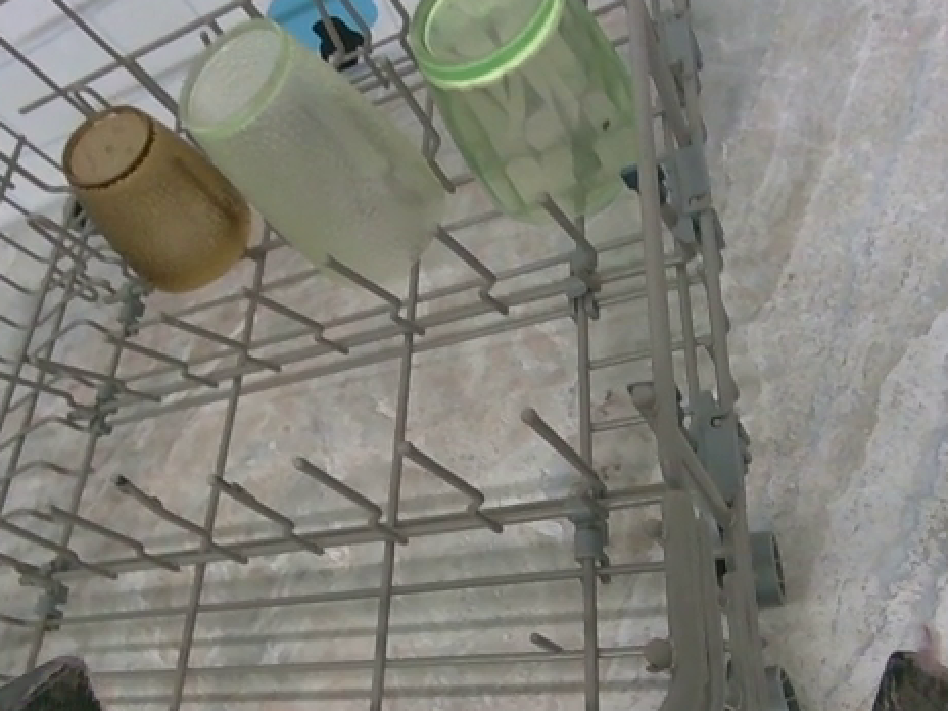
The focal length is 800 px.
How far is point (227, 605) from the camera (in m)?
0.407
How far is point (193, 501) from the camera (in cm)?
45.8
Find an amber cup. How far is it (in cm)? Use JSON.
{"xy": [158, 199], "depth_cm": 39.0}
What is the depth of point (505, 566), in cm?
34.6
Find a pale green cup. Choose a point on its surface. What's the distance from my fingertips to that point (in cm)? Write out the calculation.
Where the fingertips would meet: pixel (484, 699), depth ≈ 9.5 cm
Pale green cup: pixel (319, 146), depth ≈ 33.2 cm
Ahead = object depth − fingertip depth = 33.2 − 9.5 = 23.7 cm
Right of the fingertips ≈ -6.4 cm
Down from the fingertips ≈ -14.4 cm
Total distance = √(ahead² + right² + down²) = √(23.7² + (-6.4)² + (-14.4)²) = 28.5 cm
